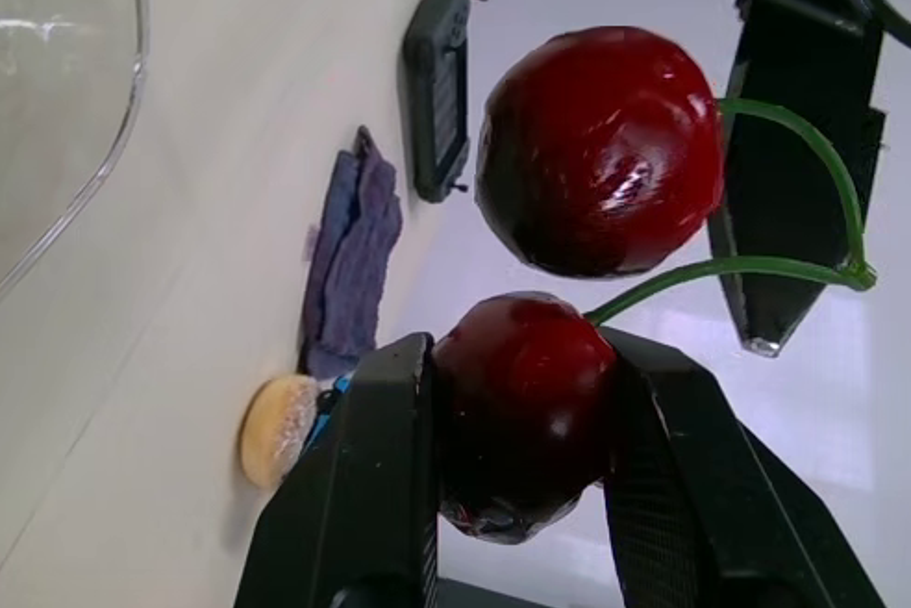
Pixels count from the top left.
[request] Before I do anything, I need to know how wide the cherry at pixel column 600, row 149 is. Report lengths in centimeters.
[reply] 3.0 centimeters
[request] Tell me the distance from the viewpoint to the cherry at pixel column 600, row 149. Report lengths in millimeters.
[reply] 83 millimeters
